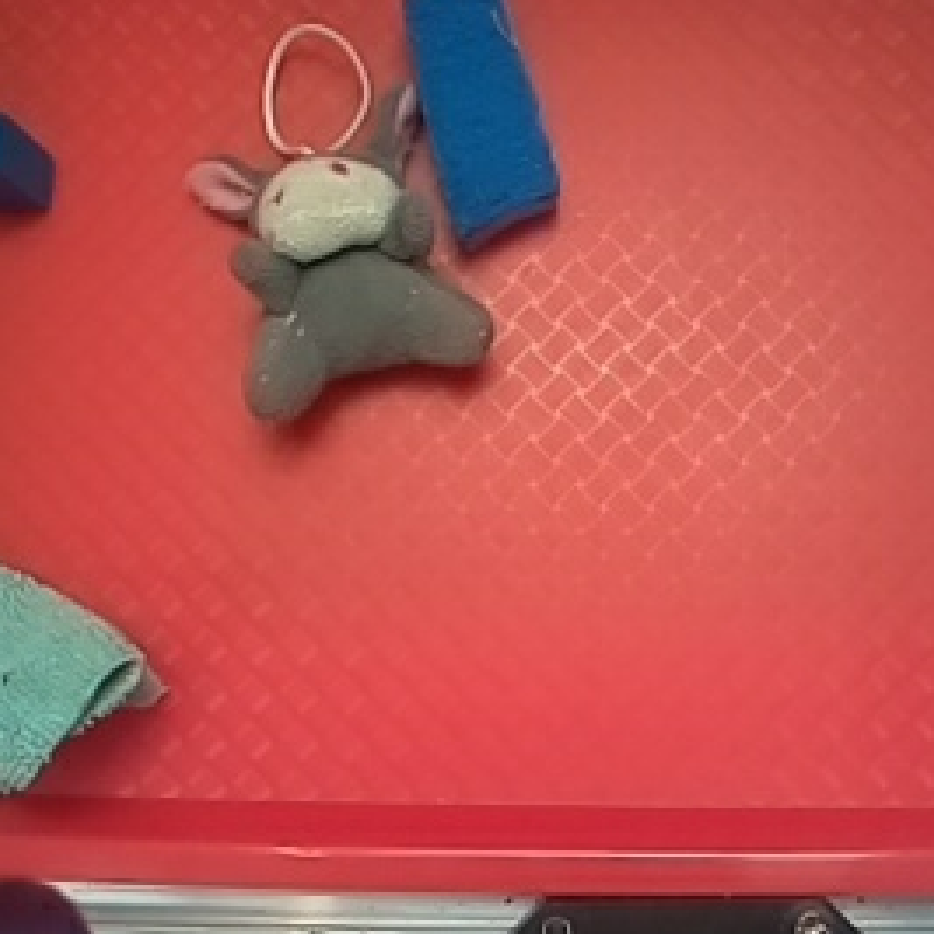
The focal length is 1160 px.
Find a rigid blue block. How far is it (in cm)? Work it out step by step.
Position in the image: (477, 99)
Opposite edges: (425, 114), (530, 84)
Size in the image = sqrt((530 - 425)^2 + (114 - 84)^2) = 109 px
Real size ≈ 2.8 cm
Depth = focal length * real size / size in the image = 1160 * 2.8 / 109 = 29.8 cm
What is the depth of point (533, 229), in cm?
30.8
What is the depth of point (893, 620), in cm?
29.4
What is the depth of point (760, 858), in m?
0.273
